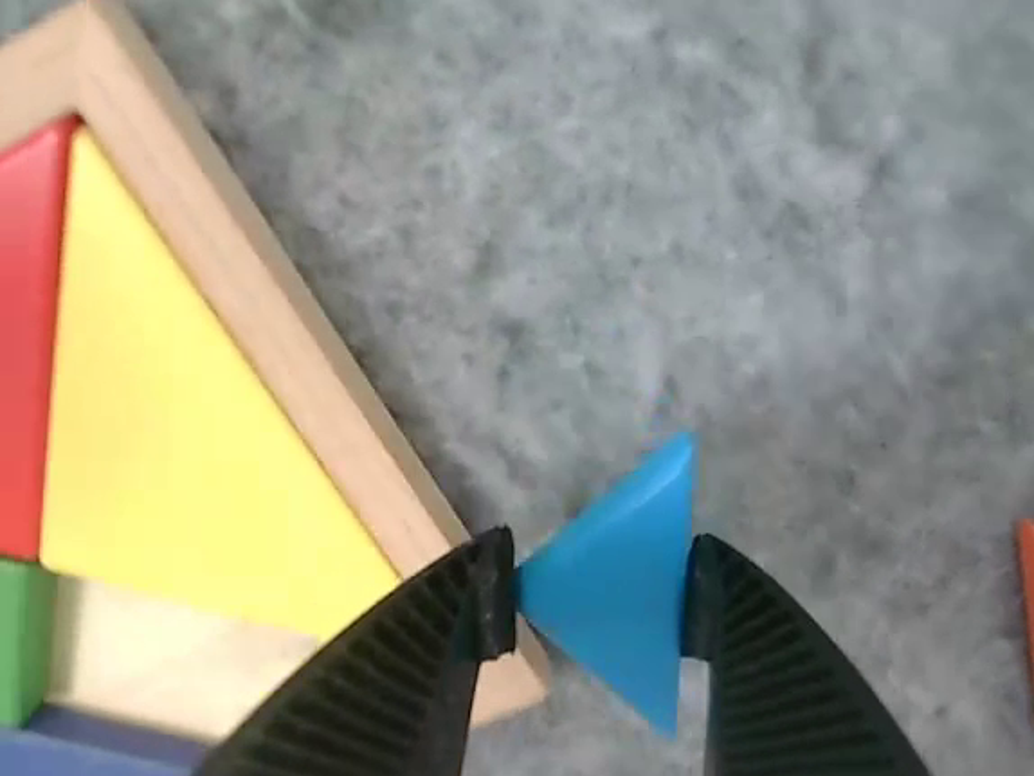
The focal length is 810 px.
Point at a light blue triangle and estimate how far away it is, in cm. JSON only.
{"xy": [613, 587], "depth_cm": 11.8}
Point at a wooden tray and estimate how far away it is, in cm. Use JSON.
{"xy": [272, 305], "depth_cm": 11.3}
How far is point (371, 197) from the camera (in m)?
0.116
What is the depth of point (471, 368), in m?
0.126
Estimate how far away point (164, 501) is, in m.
0.125
